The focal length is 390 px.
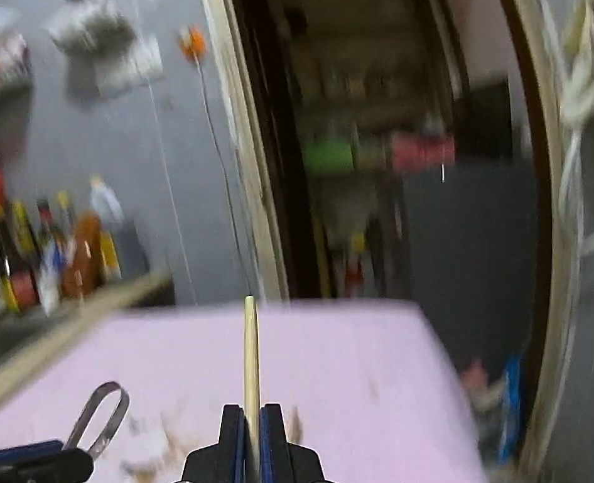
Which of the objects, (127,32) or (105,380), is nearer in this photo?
(105,380)

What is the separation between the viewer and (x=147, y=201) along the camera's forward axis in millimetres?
838

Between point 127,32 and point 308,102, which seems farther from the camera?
point 308,102

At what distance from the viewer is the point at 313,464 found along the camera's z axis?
85 mm

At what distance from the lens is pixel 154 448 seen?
0.25 m

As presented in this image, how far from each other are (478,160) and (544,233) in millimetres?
601

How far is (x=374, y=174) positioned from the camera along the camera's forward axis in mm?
1998

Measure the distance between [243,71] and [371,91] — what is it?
1323 mm

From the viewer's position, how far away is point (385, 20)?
1830 mm

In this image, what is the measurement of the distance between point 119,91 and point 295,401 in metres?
0.80

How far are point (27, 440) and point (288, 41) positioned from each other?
210.5 centimetres

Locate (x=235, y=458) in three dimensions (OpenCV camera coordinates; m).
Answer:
(-0.015, 0.055, 0.086)

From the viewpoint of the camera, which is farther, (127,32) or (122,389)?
(127,32)

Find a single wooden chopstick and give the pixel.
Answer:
[251,349]

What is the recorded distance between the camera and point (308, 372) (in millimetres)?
344

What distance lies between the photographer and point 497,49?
116.7 cm

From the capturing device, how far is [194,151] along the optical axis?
2.645ft

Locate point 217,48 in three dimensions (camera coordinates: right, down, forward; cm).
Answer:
(-15.5, -42.8, 75.8)
